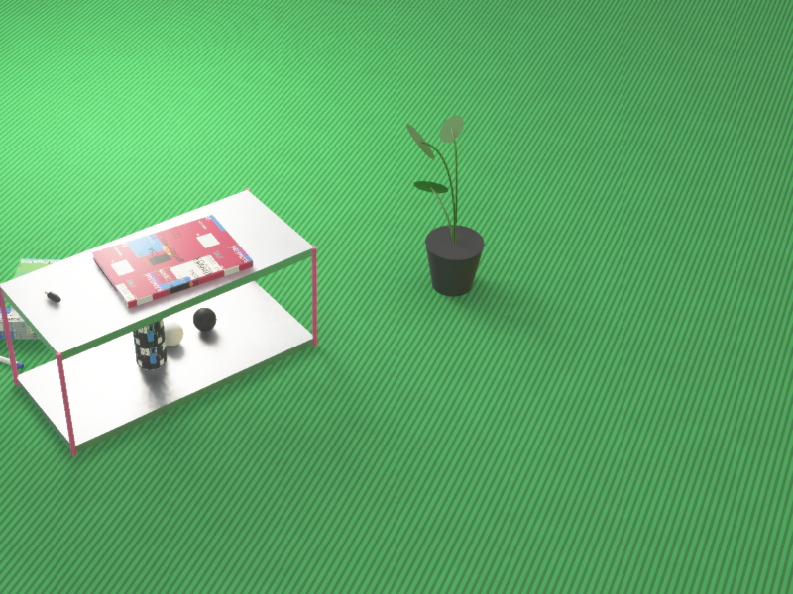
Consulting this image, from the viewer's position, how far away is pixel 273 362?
2530mm

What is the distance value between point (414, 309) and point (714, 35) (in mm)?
1317

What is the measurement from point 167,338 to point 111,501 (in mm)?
352

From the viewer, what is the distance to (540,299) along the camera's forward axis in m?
2.694

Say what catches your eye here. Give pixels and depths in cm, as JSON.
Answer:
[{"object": "book", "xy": [170, 260], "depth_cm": 237.9}]

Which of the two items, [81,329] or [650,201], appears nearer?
[81,329]

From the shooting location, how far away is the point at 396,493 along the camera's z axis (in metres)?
2.296

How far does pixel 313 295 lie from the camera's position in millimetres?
2499

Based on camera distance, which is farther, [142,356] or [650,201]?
[650,201]

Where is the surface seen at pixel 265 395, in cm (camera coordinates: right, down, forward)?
(-22.4, 16.8, 246.6)

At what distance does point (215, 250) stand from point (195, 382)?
9.20 inches

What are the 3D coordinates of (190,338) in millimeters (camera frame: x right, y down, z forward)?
(-363, 73, 2553)

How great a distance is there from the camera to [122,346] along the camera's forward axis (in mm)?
2531

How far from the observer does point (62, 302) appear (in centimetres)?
230.7

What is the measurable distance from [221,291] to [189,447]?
0.261m

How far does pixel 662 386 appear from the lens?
2.513 metres

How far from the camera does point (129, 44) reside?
3408 millimetres

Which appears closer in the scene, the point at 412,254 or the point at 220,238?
the point at 220,238
